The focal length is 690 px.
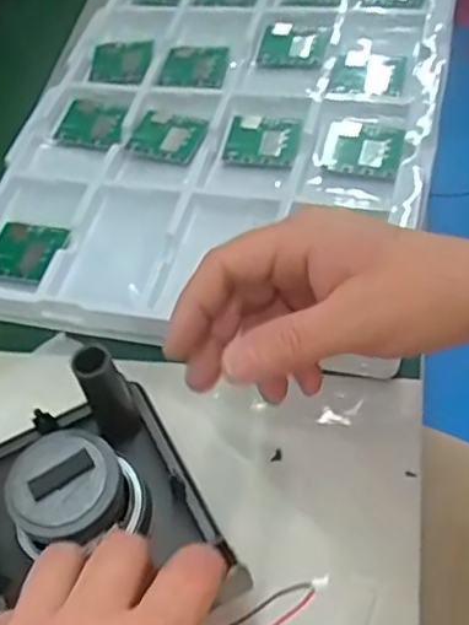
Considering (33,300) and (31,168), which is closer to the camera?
(33,300)

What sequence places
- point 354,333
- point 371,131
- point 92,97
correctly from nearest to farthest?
point 354,333, point 371,131, point 92,97

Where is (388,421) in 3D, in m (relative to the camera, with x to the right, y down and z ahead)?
(0.090, 0.064, 0.407)

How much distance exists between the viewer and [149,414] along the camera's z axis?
0.38 m

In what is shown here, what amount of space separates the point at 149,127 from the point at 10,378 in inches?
9.29

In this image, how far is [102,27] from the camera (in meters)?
0.65

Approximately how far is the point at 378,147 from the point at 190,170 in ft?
0.46

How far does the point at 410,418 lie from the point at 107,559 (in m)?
0.23

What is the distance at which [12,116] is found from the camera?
2.515 feet

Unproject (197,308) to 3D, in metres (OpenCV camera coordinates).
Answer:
(-0.016, -0.002, 0.303)

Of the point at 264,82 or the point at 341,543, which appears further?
the point at 264,82

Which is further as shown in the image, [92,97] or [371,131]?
[92,97]

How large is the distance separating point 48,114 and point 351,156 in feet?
0.84

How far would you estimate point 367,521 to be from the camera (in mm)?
372

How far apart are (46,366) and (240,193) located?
0.18 m

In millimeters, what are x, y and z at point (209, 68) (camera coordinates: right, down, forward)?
(-22, -208, 600)

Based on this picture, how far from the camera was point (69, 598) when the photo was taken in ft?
0.71

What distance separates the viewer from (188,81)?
593 mm

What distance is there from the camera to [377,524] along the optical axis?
14.61 inches

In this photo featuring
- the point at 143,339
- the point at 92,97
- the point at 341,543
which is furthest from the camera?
the point at 92,97

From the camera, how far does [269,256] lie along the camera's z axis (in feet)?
0.99

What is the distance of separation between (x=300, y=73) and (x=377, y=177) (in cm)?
13.5

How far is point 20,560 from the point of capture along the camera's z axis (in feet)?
1.08
